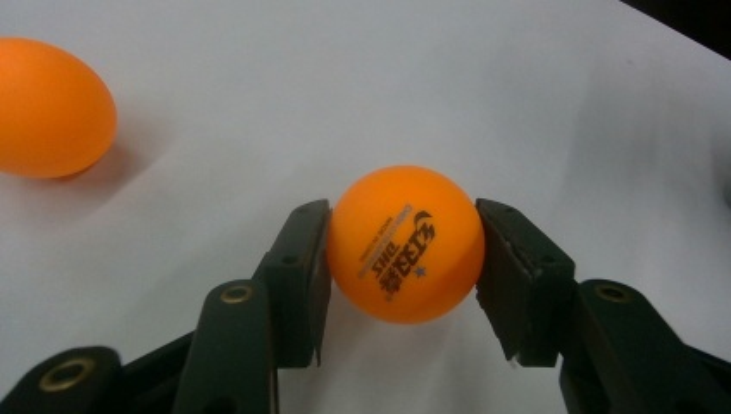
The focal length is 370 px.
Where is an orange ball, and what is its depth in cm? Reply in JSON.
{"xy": [404, 233], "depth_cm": 6.9}
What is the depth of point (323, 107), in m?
0.17
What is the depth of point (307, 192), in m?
0.14
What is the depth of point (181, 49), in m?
0.17
